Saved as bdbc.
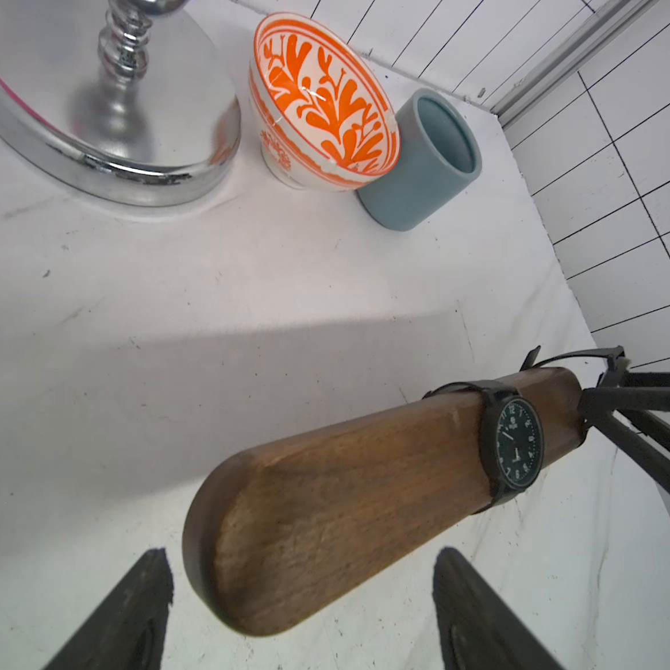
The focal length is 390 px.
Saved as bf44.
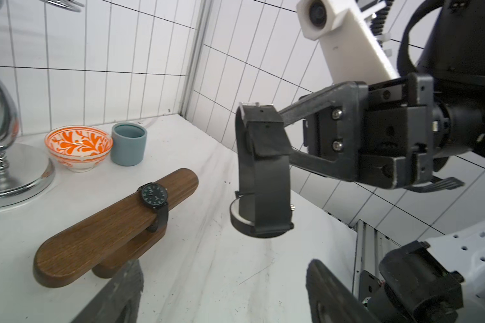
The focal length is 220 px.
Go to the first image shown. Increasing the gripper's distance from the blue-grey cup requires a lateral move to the left.
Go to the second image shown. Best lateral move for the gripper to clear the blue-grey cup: right.
